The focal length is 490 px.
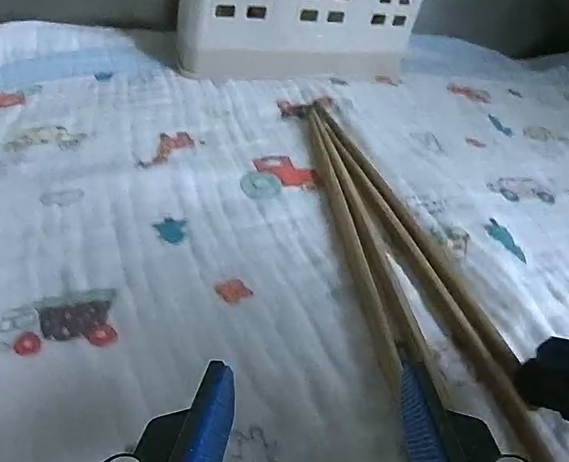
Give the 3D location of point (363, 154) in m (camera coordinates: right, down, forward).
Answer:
(0.046, -0.045, 0.283)

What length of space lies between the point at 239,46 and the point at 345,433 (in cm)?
27.3

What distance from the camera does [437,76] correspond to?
41.9 cm

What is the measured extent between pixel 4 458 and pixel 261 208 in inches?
6.35

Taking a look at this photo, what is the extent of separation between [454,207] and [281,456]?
0.171m

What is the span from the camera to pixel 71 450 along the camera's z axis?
0.136m

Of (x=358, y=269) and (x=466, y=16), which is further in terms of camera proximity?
(x=466, y=16)

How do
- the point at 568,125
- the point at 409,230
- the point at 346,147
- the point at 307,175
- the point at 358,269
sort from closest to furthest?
1. the point at 358,269
2. the point at 409,230
3. the point at 307,175
4. the point at 346,147
5. the point at 568,125

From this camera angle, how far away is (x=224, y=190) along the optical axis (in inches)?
9.67

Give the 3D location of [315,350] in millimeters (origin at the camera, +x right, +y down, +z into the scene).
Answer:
(11, 45, 181)

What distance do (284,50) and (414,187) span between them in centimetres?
15.1

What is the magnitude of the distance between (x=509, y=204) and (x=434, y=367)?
145 millimetres

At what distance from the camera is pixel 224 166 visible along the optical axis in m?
0.261

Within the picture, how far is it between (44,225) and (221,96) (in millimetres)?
161

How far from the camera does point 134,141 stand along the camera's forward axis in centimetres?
26.9

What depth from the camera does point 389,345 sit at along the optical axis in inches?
7.22

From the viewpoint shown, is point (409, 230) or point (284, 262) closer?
point (284, 262)

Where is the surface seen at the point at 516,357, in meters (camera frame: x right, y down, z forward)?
(0.098, 0.053, 0.186)

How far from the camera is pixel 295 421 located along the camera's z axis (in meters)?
0.158

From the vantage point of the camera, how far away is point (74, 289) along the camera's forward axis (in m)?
0.185

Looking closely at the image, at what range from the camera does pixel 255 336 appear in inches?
7.19

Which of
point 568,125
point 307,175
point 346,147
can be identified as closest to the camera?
point 307,175

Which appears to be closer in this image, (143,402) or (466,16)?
(143,402)
